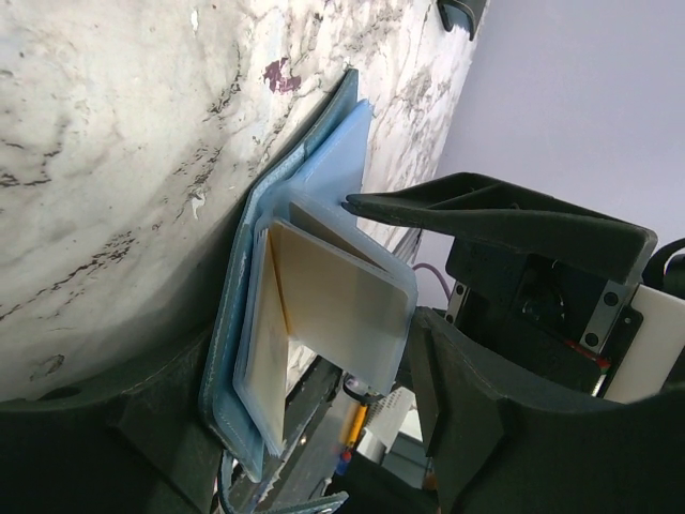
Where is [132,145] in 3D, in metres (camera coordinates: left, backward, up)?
(0.045, -0.087, 0.024)

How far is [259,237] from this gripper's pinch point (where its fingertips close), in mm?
37

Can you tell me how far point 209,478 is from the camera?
0.109 metres

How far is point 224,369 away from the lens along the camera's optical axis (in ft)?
0.384

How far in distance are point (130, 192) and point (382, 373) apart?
0.110 meters

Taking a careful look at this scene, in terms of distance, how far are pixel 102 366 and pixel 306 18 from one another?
11.9 cm

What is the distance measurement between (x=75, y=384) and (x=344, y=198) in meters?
0.143

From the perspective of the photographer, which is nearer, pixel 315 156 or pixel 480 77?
pixel 315 156

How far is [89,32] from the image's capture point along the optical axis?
2.75 inches

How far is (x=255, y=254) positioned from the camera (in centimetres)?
13.5

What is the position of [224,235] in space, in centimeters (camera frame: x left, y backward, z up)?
(3.9, -13.5, 0.9)

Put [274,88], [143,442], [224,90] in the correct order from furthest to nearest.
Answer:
[274,88]
[224,90]
[143,442]

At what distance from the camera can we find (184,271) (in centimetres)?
12.2

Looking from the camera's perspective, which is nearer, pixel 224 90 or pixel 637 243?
pixel 224 90

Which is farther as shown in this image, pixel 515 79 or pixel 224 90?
pixel 515 79

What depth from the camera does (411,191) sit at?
0.701 feet

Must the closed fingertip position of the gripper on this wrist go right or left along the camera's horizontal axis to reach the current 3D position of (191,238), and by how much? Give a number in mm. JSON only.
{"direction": "left", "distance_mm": 37}

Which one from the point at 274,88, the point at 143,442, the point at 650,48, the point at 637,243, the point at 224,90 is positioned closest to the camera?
the point at 143,442

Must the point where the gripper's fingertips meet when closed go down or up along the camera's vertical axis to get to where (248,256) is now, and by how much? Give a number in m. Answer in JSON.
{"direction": "up", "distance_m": 0.021}

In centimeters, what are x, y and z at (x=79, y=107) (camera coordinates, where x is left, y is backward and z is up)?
(4.7, -7.3, 2.7)

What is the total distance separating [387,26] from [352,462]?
0.947 m

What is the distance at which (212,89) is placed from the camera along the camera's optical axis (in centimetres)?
10.4

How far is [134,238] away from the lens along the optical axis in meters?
0.097

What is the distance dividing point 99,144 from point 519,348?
19.7 centimetres

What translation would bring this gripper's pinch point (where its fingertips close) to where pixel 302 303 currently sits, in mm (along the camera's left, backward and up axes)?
(10, -11, 3)

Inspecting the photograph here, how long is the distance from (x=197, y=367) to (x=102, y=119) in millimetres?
58

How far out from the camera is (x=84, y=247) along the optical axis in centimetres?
8.5
